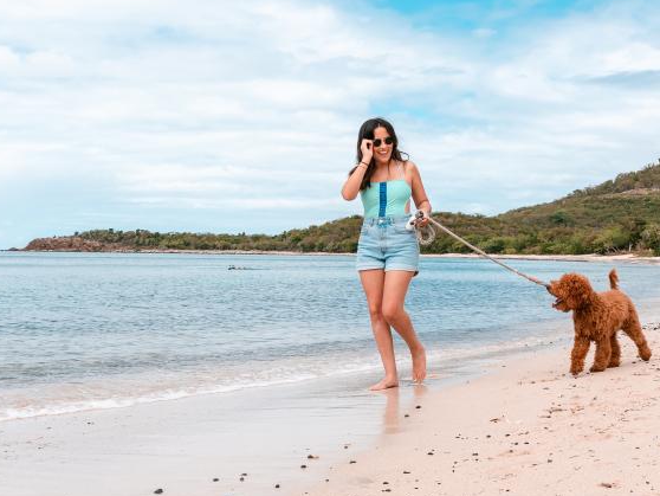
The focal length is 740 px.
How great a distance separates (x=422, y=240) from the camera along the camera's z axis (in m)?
7.40

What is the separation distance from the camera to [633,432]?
171 inches

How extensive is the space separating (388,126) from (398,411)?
2617 mm

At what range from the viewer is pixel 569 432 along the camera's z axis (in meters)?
4.66

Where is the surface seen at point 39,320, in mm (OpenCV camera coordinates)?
(-7107, 1777, 18400)

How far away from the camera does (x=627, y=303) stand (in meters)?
7.16

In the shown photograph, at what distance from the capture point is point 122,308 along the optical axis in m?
22.4

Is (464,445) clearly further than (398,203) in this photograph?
No

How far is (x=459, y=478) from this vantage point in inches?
156

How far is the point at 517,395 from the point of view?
21.4 ft

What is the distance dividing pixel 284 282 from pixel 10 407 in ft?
108

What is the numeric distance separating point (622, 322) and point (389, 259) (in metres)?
2.42

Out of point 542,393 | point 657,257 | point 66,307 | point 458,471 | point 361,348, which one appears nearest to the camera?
point 458,471

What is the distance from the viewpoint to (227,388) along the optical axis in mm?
8724

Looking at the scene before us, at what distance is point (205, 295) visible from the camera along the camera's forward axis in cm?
2918

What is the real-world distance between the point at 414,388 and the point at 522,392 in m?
1.23

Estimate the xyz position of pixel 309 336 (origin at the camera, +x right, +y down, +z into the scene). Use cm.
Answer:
(-40, 173, 1432)

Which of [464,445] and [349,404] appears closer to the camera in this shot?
[464,445]

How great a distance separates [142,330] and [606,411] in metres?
12.2

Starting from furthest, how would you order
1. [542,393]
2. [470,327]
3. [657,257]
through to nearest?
[657,257] > [470,327] > [542,393]

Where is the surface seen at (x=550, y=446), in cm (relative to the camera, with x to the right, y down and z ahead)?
(133, 120, 435)

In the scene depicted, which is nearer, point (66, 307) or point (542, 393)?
point (542, 393)

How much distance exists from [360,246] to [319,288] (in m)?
27.3
